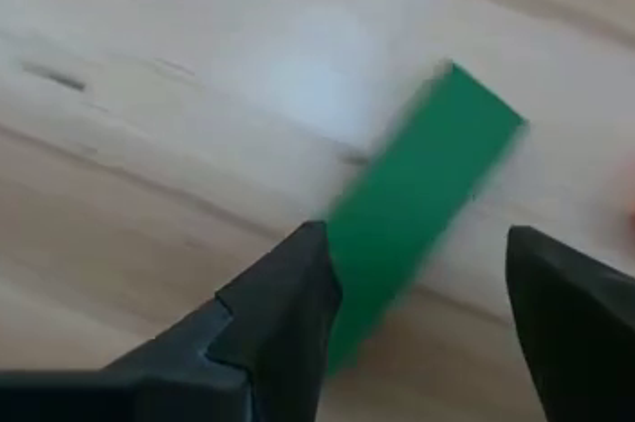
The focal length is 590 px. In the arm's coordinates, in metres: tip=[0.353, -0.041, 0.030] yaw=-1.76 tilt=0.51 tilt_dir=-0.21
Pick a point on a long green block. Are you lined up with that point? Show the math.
Long green block: at (395, 210)
Where the gripper would land: (413, 246)
Offset right in the picture ≈ -0.005 m
Offset up in the picture ≈ 0.008 m
Picture right, in the arm's axes = (cos(yaw), sin(yaw)) = (cos(-1.76), sin(-1.76)) = (-0.188, -0.982)
Picture up, in the arm's axes = (-sin(yaw), cos(yaw)) = (0.982, -0.188)
Move = offset right × picture right + offset up × picture up = -0.005 × (-0.188, -0.982) + 0.008 × (0.982, -0.188) = (0.009, 0.003) m
New position = tip + move = (0.353, -0.041) + (0.009, 0.003) = (0.362, -0.038) m
Length of the move = √(0.009² + 0.003²) = 0.009 m
Lined up (within 0.02 m)? 0.009 < 0.02, so yes
